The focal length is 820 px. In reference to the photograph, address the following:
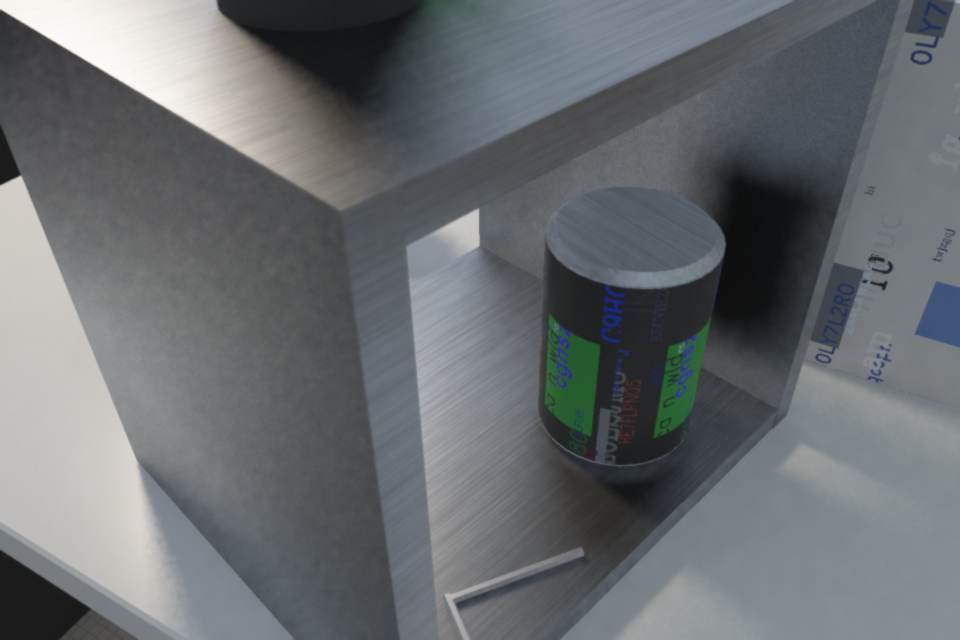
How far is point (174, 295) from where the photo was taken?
0.239 meters

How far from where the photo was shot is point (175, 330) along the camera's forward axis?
25.5cm

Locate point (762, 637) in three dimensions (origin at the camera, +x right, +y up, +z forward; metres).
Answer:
(0.113, -0.127, 0.330)

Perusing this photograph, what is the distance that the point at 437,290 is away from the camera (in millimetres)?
493

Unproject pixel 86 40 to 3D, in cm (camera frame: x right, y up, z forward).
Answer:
(-10.2, 7.2, 21.4)

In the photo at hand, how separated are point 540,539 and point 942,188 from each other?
240 millimetres

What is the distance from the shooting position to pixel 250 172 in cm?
16.5

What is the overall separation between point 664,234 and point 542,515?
0.132 metres

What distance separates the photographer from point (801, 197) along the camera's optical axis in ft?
1.144

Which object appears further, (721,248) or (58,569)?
(58,569)

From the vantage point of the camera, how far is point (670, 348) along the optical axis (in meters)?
0.337

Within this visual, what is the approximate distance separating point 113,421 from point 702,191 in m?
0.319

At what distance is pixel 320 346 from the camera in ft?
0.586

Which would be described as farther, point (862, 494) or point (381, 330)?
point (862, 494)

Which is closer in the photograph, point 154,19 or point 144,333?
point 154,19

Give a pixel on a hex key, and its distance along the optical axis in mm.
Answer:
(497, 583), 332 mm

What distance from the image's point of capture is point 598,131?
0.192m

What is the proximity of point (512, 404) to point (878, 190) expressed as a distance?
20.2 cm
